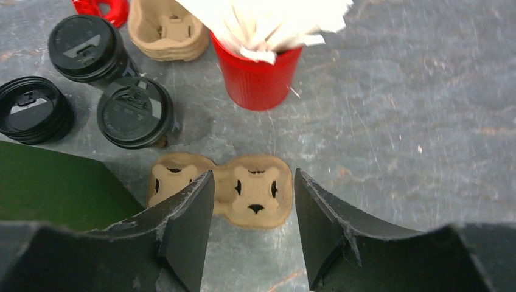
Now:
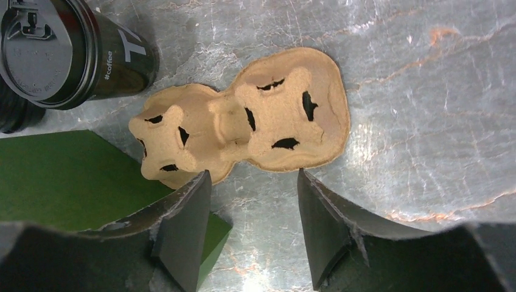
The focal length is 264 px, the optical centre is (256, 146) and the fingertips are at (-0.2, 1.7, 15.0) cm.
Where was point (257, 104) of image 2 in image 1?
[246, 180]
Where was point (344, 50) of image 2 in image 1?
[296, 164]
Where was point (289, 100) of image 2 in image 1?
[264, 183]
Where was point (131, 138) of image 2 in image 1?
[135, 177]
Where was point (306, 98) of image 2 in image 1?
[274, 184]
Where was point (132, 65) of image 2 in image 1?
[169, 133]
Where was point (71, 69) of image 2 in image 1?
[151, 130]
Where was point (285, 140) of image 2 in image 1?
[256, 205]
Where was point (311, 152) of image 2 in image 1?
[265, 219]
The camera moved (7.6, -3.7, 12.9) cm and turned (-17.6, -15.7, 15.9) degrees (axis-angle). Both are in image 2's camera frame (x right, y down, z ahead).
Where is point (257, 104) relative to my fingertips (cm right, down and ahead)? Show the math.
In image 1: (246, 180)
Lens distortion: small
Corrected for the turn = (246, 180) rotated by (17.6, 15.7, -15.9) degrees = (318, 90)
Parallax in x = 318 - 257 = 61 px
Pixels from centre = 318 - 256 = 62 px
Depth = (focal length * move right - pixels from centre * move ahead) / parallax = (264 * 7.6 - 62 * 12.9) / 61 = (2006.4 - 799.8) / 61 = 1206.6 / 61 = 19.8 cm
Right of the camera = (x - centre x) * depth / focal length = (257 - 256) * 19.8 / 264 = 0.1 cm
Down from the camera = (y - centre y) * depth / focal length = (104 - 146) * 19.8 / 264 = -3.1 cm
Offset = (right, down, depth) - fingertips = (0.1, -3.1, 19.8) - (-0.2, 1.7, 15.0) = (0.3, -4.8, 4.8) cm
If I closed now, would that point be between the fingertips? no
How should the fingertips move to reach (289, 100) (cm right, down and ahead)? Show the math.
In image 1: (264, 183)
Lens distortion: small
Corrected for the turn = (264, 183) rotated by (17.6, 15.7, -15.9) degrees = (338, 87)
Parallax in x = 338 - 289 = 49 px
Pixels from centre = 338 - 256 = 82 px
Depth = (focal length * move right - pixels from centre * move ahead) / parallax = (264 * 7.6 - 82 * 12.9) / 49 = (2006.4 - 1057.8) / 49 = 948.6 / 49 = 19.4 cm
Right of the camera = (x - centre x) * depth / focal length = (289 - 256) * 19.4 / 264 = 2.4 cm
Down from the camera = (y - centre y) * depth / focal length = (100 - 146) * 19.4 / 264 = -3.4 cm
Offset = (right, down, depth) - fingertips = (2.4, -3.4, 19.4) - (-0.2, 1.7, 15.0) = (2.6, -5.1, 4.4) cm
If I closed now, would that point be between the fingertips? no
